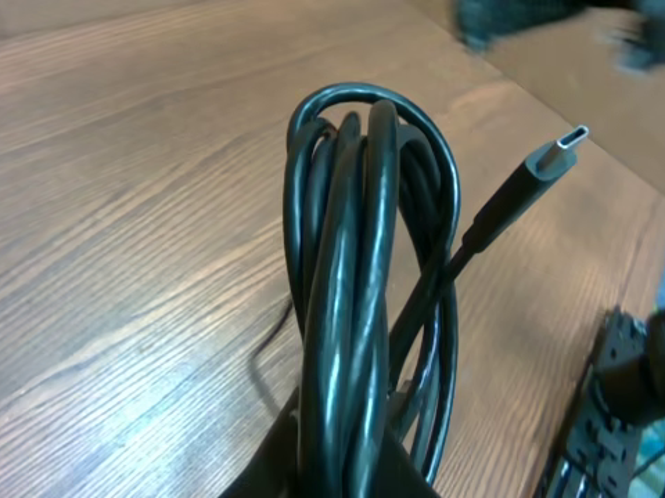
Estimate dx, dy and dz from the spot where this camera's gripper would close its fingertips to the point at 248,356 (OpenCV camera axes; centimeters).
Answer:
(-7.5, 6.1, 30.6)

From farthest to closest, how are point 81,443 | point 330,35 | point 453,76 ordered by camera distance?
1. point 453,76
2. point 330,35
3. point 81,443

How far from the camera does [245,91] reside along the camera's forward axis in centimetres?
60.9

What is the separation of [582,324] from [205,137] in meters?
0.523

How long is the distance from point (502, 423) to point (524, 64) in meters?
0.728

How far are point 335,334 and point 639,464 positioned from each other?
1.838ft

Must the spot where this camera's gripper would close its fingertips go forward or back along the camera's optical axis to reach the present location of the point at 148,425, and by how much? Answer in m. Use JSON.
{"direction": "forward", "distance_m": 0.249}

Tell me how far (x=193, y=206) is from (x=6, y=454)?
0.853 feet

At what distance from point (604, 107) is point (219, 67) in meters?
0.702

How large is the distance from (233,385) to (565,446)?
320 millimetres

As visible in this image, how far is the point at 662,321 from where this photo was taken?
0.395m

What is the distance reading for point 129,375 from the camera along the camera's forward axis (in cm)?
36.1

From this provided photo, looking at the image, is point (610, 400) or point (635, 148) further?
point (635, 148)

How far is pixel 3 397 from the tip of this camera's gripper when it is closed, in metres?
0.338

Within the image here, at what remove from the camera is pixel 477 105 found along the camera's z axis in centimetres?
79.7

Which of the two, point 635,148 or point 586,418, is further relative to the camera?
point 635,148

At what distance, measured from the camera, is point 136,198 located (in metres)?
0.458

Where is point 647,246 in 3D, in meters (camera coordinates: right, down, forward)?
(0.515, -0.004, 0.720)

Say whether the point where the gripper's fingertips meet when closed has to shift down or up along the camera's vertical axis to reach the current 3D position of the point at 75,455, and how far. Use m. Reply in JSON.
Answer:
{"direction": "down", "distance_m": 0.113}

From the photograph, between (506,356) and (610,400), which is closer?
(610,400)

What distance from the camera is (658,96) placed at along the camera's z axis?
2.547 ft

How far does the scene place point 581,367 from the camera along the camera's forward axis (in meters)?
0.523

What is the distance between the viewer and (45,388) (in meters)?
0.336

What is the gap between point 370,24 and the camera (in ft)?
2.769

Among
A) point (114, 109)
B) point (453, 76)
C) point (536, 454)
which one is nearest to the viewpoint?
point (536, 454)

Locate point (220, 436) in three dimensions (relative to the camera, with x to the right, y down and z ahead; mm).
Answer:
(-88, 149, 357)

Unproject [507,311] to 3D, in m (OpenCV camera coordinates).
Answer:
(0.210, 0.076, 0.535)
